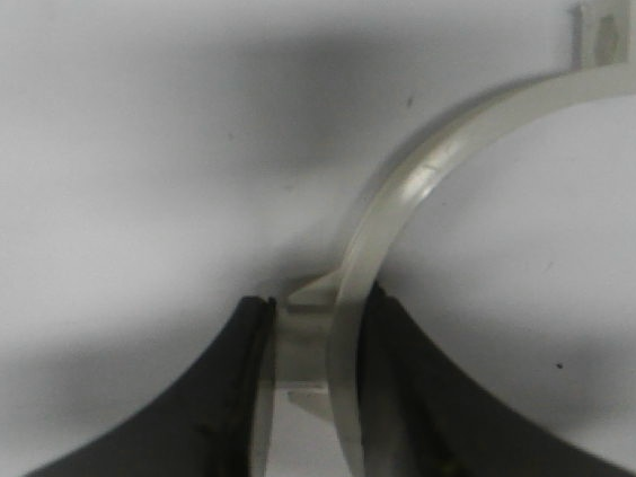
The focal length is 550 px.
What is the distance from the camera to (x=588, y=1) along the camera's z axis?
12.3cm

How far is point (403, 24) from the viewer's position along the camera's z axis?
123 mm

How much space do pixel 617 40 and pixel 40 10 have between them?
0.404 ft

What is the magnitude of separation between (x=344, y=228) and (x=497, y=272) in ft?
0.131

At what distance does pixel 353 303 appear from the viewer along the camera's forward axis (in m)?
0.120

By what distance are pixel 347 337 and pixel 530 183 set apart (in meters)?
0.058

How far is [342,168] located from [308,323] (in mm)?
36

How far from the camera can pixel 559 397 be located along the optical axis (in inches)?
5.71

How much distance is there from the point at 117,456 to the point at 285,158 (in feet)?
0.254

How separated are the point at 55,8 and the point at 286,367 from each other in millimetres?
93

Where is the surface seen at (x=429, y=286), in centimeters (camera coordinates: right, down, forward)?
(2.7, 1.2, 13.6)

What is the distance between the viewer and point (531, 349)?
142 millimetres

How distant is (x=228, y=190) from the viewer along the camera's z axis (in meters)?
0.128

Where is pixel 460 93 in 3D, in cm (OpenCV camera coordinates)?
(3.3, -3.4, 12.7)

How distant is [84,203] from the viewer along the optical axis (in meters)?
0.126

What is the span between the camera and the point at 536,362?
0.143m

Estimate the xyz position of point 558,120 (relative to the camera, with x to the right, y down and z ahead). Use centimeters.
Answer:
(5.7, -2.8, 13.1)

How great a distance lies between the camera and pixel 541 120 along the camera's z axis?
0.427ft
